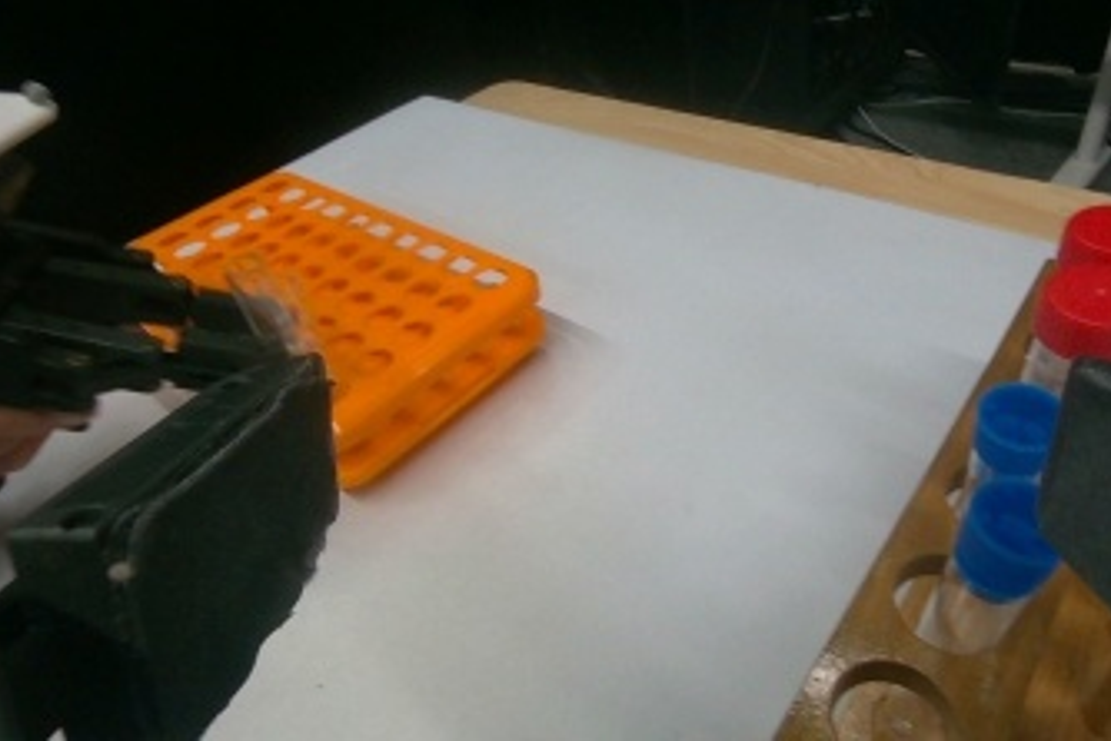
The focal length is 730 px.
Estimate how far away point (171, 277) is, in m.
0.294
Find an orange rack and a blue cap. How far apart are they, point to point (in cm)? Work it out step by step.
Orange rack: pixel (424, 320), depth ~ 31.9 cm
Blue cap: pixel (1006, 559), depth ~ 11.6 cm
Offset across the image ~ 15.3 cm
Depth offset = 31.9 - 11.6 = 20.3 cm
Distance = sqrt(offset across the image**2 + depth offset**2) = sqrt(15.3**2 + 20.3**2) = 25.4 cm
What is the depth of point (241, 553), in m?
0.068
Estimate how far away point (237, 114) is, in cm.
113.1
